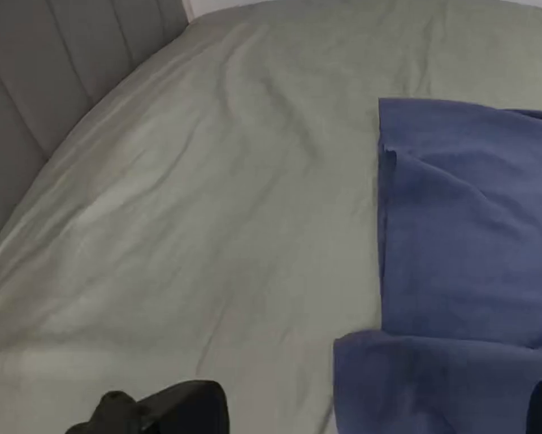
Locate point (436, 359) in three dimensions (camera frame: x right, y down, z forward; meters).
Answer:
(0.081, 0.074, 0.138)

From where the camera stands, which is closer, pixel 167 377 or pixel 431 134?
pixel 167 377

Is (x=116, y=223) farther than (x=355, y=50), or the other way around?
(x=355, y=50)

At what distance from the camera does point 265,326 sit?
18.5 centimetres

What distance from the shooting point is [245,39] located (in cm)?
55.9

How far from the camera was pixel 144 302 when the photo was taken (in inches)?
8.79

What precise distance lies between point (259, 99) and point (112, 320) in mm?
274

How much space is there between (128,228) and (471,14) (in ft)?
2.324

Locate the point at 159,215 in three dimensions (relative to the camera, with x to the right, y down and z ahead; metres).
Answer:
(-0.099, -0.003, 0.279)

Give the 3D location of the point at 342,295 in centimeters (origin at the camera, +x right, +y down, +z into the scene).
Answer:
(4.1, 4.6, 18.3)

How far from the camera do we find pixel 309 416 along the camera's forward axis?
5.67 inches

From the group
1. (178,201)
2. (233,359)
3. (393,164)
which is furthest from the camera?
(178,201)

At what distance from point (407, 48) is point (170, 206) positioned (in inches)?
14.82

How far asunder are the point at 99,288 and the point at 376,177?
241mm

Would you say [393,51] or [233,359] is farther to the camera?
[393,51]

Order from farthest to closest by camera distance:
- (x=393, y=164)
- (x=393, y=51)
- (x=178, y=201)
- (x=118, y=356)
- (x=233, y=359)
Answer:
(x=393, y=51), (x=178, y=201), (x=393, y=164), (x=118, y=356), (x=233, y=359)

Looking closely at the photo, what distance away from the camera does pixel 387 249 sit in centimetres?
19.3

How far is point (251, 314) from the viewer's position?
192mm

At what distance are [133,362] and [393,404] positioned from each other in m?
0.165

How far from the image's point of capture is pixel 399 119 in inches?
10.64

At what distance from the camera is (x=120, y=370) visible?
7.59 inches

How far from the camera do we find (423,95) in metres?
0.301

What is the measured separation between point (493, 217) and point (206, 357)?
21.2 cm
